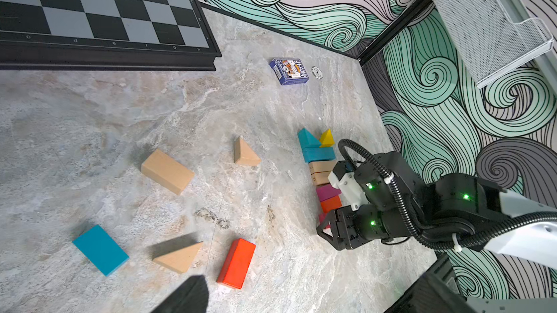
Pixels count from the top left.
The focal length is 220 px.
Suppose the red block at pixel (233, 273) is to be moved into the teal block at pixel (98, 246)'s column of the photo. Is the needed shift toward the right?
no

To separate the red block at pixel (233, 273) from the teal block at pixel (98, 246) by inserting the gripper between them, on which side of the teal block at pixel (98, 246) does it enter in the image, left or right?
right

